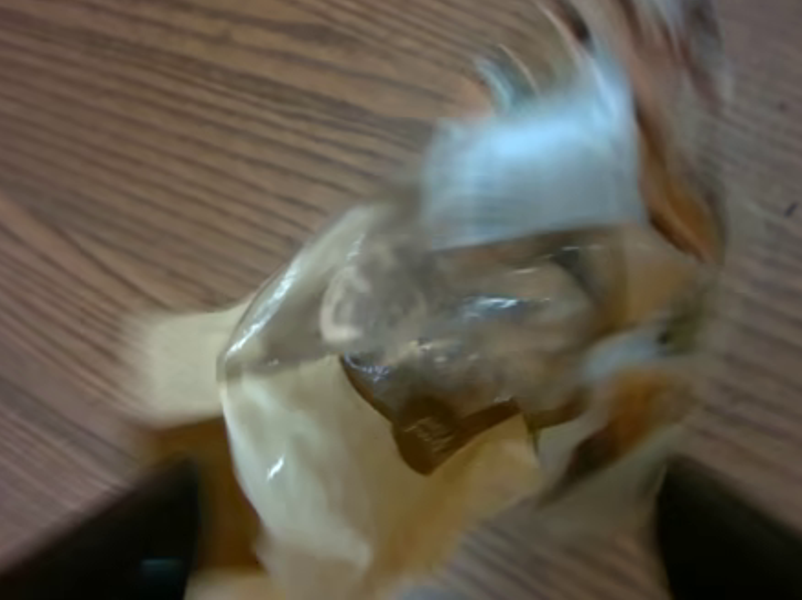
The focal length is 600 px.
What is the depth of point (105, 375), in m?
0.25
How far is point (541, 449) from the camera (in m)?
0.20
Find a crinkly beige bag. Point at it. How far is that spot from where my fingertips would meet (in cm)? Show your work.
Where the fingertips would meet: at (425, 486), depth ≈ 9.5 cm
Crinkly beige bag: at (462, 350), depth ≈ 19.9 cm
Forward = object depth - fingertip depth = 19.9 - 9.5 = 10.4 cm
Right of the fingertips ≈ 1.2 cm
Down from the fingertips ≈ -0.7 cm
Distance = √(forward² + right² + down²) = √(10.4² + 1.2² + (-0.7)²) = 10.5 cm
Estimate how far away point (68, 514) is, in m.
0.25
